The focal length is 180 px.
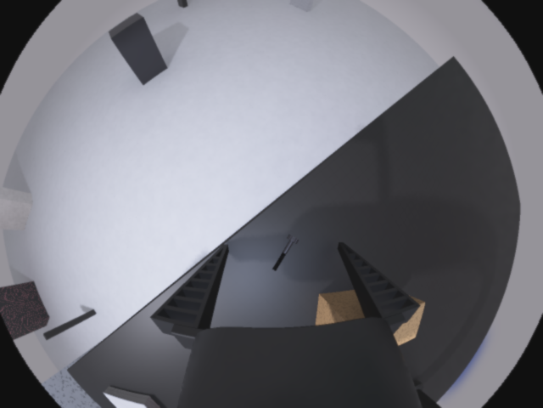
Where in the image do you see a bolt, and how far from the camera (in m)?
(285, 251), 0.143 m

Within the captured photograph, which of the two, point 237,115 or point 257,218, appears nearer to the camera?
point 257,218

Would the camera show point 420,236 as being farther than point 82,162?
No

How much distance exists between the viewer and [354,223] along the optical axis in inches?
6.22

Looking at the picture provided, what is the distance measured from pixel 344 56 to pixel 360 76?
0.300m

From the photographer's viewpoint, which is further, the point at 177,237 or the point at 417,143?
the point at 177,237

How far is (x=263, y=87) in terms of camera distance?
3.787ft

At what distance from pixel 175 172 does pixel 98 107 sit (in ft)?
4.334

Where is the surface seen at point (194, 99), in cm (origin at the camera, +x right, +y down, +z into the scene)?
(-56.4, -77.0, 110.1)

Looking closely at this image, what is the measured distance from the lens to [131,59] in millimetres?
765

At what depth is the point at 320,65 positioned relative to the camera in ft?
4.056

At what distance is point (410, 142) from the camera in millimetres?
178

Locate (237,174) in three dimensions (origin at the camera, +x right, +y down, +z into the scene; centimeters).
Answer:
(-20.6, -17.5, 106.6)

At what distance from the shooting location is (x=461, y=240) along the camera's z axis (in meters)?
0.174

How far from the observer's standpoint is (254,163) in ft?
3.553

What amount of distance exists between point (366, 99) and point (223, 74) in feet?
3.936

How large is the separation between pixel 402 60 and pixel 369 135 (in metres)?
2.767

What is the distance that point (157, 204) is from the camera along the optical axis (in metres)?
1.001
